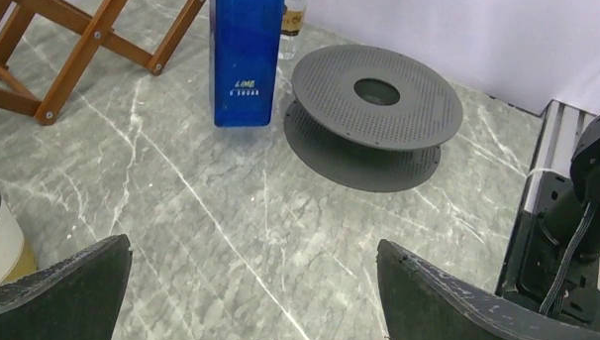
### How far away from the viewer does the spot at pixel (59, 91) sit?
Around 46.1 cm

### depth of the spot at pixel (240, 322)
Around 34.9 cm

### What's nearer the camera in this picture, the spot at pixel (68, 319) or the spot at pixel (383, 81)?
The spot at pixel (68, 319)

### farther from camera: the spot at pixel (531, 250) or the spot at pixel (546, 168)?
The spot at pixel (546, 168)

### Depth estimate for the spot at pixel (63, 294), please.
Around 9.6 cm

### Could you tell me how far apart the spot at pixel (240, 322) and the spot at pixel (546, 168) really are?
Around 44.0 cm

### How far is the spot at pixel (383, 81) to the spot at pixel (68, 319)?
Around 47.8 cm

